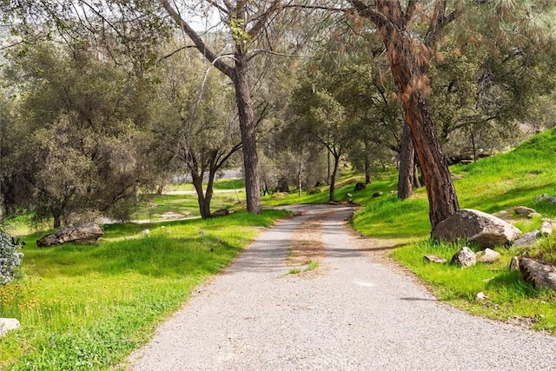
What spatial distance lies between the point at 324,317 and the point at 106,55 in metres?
9.11

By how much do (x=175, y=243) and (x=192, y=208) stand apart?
1602 inches

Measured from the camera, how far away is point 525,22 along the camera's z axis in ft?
33.7

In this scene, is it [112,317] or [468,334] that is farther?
[112,317]

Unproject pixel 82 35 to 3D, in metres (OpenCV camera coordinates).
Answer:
(-4.68, -3.61, 9.91)

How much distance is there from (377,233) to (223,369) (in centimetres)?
1100

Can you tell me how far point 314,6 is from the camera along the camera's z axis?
33.9 feet

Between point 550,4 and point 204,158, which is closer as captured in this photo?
point 550,4

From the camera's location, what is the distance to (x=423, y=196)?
1923 cm

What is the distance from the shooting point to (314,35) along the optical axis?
11.3m

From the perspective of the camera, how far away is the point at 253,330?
500cm

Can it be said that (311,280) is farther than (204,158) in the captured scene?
No

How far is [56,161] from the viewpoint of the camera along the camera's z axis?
19391mm

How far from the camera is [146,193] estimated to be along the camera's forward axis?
24391 mm

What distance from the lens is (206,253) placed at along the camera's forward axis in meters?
10.4

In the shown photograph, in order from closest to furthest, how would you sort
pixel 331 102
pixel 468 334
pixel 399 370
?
pixel 399 370 → pixel 468 334 → pixel 331 102

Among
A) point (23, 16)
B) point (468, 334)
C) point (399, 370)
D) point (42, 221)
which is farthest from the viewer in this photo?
point (42, 221)

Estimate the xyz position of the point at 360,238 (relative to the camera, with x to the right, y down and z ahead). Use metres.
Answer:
(2.72, 1.75, 13.67)

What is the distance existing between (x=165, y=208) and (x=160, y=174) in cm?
2650

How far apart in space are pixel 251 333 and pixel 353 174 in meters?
53.0

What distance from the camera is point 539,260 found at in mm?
6070

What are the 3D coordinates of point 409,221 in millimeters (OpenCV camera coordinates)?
(4878, 1320, 15312)

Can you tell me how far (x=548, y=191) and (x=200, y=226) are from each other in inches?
491
